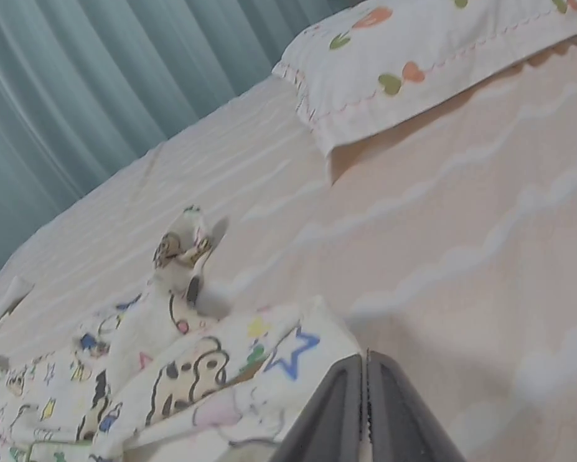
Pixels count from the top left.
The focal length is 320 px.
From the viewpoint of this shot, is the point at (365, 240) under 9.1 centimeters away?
No
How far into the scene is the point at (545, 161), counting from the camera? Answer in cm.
16 centimeters
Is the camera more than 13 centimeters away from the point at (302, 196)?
Yes
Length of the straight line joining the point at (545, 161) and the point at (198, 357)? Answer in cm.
23 centimeters
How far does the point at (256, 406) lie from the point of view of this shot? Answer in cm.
12 centimeters
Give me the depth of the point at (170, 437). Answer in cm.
13 centimeters
